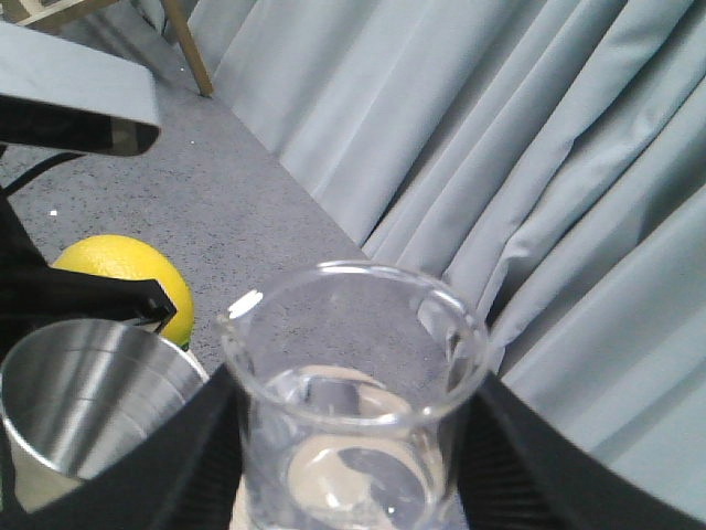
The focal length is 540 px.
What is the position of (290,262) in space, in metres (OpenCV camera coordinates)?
(-0.069, 0.010, 0.564)

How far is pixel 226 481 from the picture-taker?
0.314 feet

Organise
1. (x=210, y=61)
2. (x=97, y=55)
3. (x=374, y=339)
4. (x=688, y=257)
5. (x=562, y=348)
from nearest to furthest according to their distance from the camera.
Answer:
(x=374, y=339) < (x=97, y=55) < (x=688, y=257) < (x=562, y=348) < (x=210, y=61)

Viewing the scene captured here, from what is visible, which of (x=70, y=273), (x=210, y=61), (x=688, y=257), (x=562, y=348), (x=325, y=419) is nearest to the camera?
(x=325, y=419)

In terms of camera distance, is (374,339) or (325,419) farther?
(374,339)

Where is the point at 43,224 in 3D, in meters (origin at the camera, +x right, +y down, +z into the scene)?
(-0.233, -0.021, 0.405)

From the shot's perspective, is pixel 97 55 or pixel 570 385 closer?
pixel 97 55

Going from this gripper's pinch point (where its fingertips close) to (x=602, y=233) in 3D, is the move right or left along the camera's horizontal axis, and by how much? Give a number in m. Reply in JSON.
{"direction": "right", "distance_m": 0.227}

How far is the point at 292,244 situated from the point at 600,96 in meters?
0.34

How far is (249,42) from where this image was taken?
780mm

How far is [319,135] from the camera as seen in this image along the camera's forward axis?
739 mm

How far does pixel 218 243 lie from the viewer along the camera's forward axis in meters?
0.52

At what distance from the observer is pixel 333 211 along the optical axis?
714 mm

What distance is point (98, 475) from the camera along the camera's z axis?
7.3 centimetres

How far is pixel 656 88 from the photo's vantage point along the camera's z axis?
1.584 feet

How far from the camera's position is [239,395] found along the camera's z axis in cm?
10.0

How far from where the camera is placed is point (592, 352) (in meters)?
0.53

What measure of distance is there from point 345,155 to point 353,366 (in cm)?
59.1

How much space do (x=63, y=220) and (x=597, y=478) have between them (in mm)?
436

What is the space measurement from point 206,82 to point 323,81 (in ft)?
0.57

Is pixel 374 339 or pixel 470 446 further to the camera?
pixel 374 339

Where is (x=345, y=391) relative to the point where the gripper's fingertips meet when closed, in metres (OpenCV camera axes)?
(-0.003, 0.000, 0.008)

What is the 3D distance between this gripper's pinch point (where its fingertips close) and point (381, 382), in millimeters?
9

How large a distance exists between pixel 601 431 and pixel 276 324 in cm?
52.4

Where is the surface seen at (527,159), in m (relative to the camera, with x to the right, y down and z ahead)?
(0.172, -0.094, 0.545)

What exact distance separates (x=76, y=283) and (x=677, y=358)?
1.707 feet

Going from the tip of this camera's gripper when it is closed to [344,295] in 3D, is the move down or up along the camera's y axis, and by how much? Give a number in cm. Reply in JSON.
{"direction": "up", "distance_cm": 2.2}
